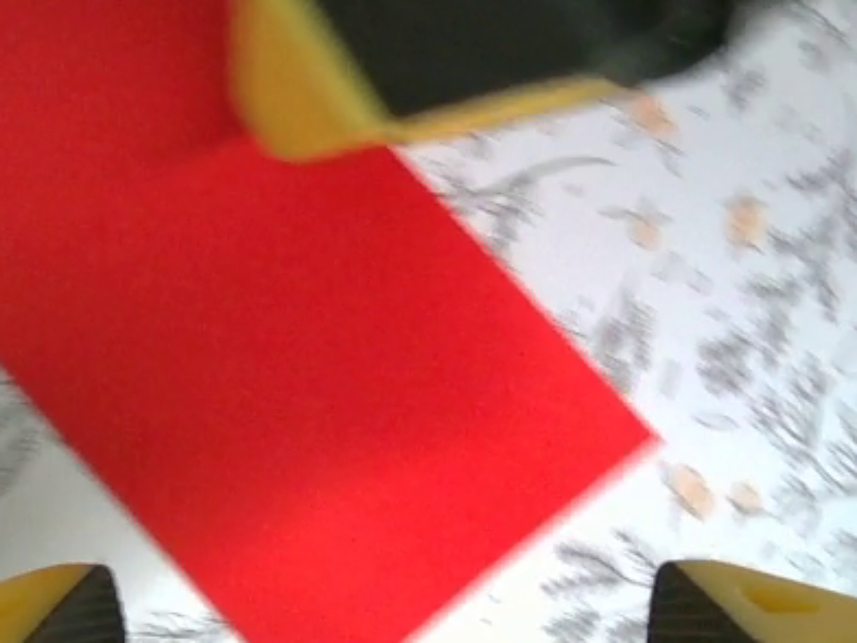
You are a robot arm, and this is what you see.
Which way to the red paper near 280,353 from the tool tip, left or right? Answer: Left.
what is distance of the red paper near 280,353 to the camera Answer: ~0.198 meters.
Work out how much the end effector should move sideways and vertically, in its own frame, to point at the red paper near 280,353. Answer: Left by 0.022 meters; down by 0.028 meters.
